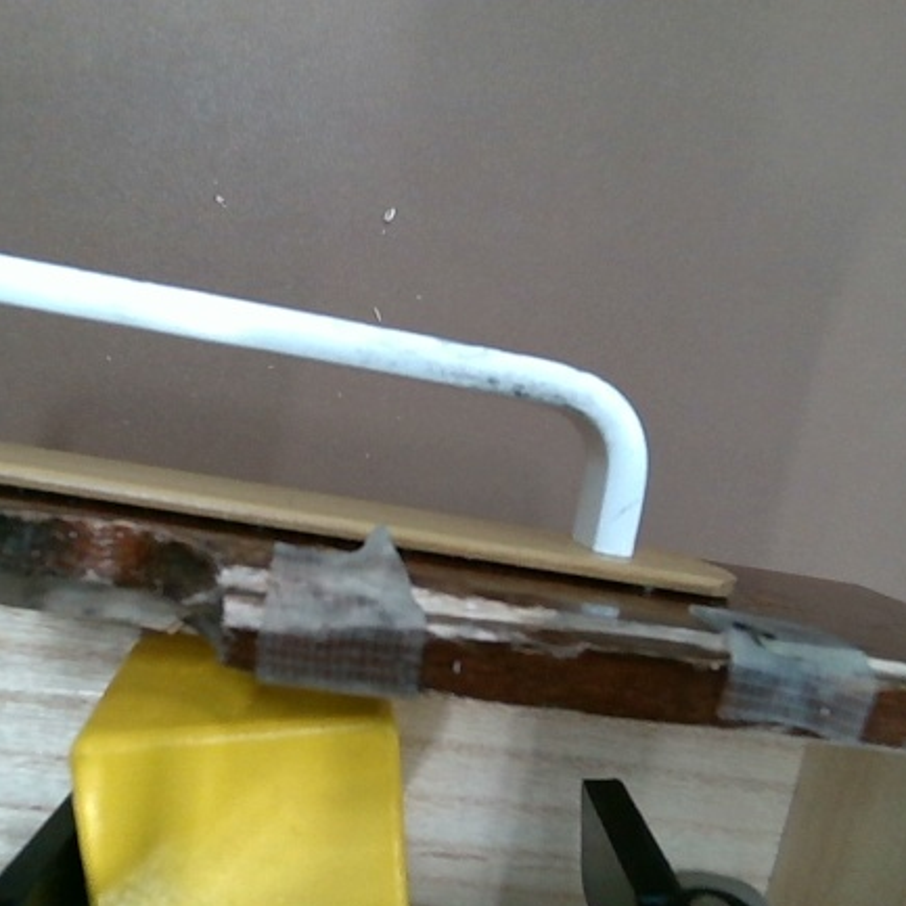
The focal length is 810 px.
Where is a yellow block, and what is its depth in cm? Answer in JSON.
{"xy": [239, 804], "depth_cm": 11.4}
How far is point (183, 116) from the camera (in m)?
0.251
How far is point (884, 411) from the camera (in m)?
0.296
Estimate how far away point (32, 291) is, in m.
0.120
